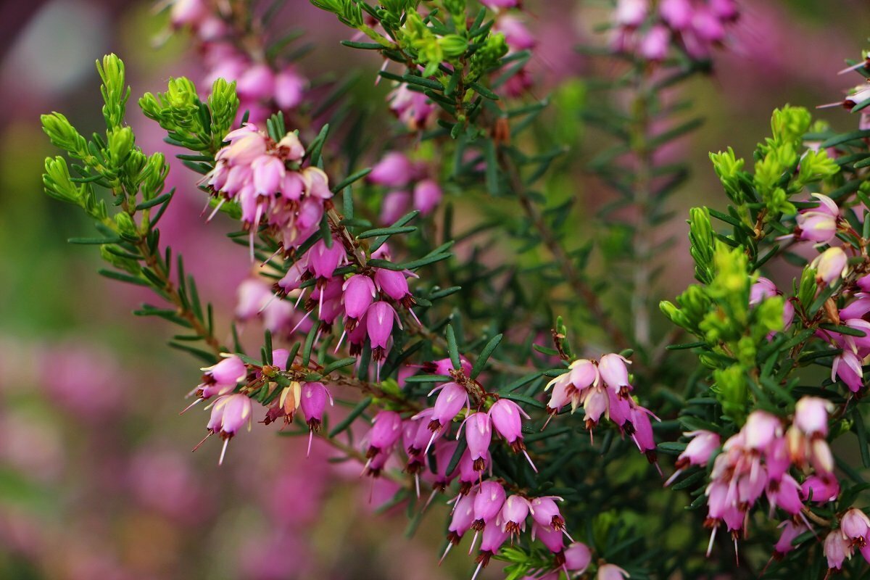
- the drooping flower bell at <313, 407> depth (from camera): 13.9 cm.
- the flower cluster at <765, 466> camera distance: 12.2 cm.
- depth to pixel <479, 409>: 13.8 cm.
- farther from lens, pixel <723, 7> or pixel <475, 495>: Pixel <723, 7>.
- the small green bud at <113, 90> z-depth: 14.2 cm.
